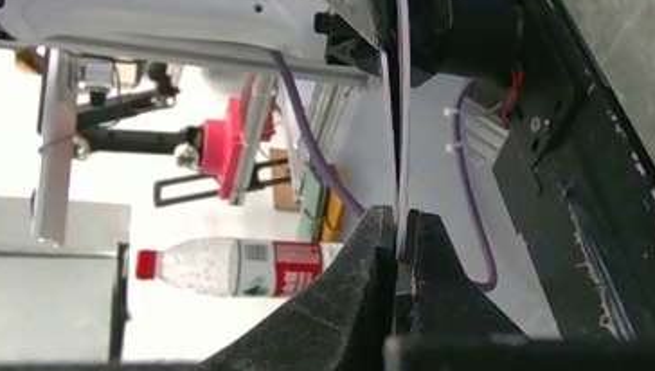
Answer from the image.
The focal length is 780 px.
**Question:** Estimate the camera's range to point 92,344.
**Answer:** ~3.31 m.

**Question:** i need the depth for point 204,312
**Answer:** ~3.14 m.

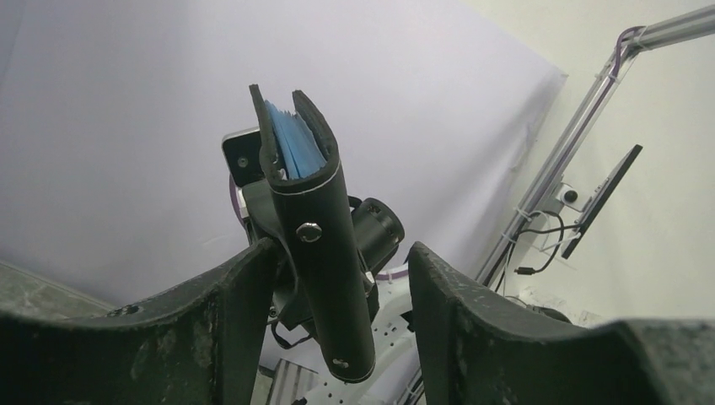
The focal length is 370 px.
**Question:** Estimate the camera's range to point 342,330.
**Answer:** ~0.13 m.

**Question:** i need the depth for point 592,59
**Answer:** ~0.80 m.

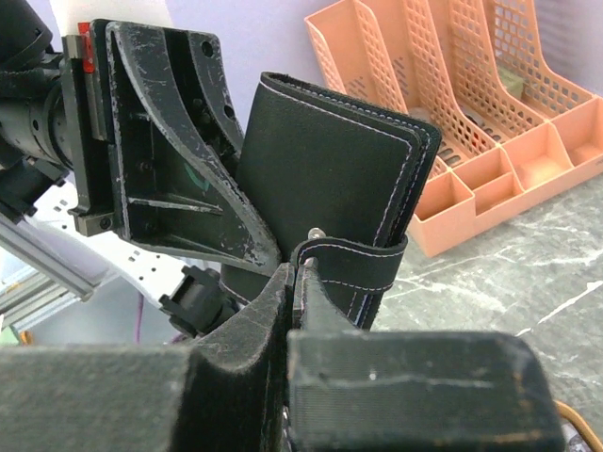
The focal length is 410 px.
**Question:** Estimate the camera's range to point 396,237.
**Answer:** ~0.16 m.

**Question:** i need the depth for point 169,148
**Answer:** ~0.19 m.

